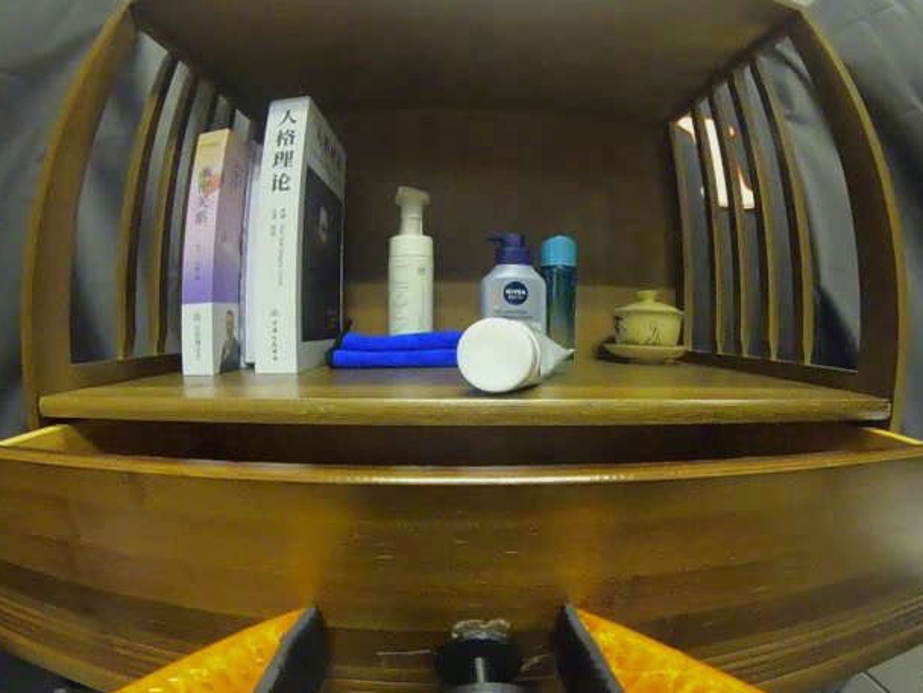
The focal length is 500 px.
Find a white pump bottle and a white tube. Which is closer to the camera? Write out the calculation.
White pump bottle: at (410, 265), depth ~ 43.9 cm
White tube: at (509, 354), depth ~ 22.3 cm
Compare the depths: 22.3 < 43.9
Closer: white tube
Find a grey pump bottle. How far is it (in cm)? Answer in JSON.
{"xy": [515, 284], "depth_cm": 43.6}
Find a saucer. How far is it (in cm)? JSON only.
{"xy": [645, 353], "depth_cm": 46.1}
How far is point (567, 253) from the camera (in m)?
0.450
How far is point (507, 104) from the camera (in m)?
0.494
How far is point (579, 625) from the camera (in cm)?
12.8
